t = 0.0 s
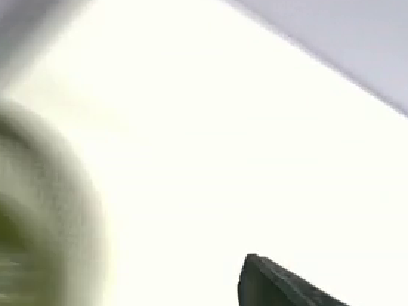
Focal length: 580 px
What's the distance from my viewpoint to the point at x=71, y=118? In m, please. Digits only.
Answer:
0.585
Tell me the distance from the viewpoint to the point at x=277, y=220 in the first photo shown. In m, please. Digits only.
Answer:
0.606
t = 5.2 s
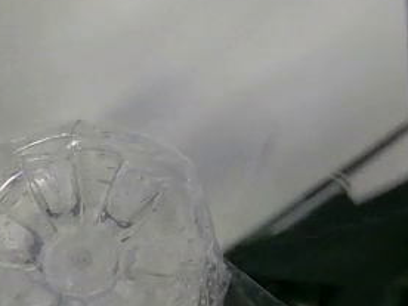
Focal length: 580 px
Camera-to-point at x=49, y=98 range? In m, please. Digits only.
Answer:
0.393
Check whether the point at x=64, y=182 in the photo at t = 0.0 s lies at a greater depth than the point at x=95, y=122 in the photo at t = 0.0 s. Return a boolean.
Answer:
false
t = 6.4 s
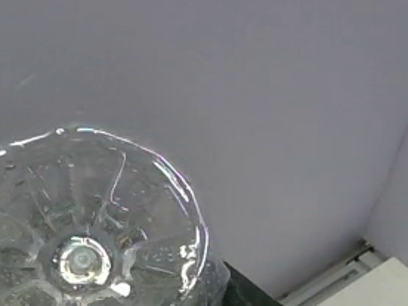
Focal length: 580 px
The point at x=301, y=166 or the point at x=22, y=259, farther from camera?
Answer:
point at x=301, y=166
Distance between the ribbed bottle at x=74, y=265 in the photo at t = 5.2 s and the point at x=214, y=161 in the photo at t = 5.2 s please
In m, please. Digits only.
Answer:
0.394
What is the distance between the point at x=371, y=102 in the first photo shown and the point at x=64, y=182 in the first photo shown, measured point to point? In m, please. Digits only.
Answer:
0.484
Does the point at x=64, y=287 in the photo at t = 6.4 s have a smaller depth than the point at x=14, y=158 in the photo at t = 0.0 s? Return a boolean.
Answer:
true
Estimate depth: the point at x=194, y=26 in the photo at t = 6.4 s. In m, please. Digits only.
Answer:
0.426
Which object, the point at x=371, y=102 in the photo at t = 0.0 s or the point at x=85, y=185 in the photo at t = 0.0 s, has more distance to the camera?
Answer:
point at x=371, y=102 in the photo at t = 0.0 s
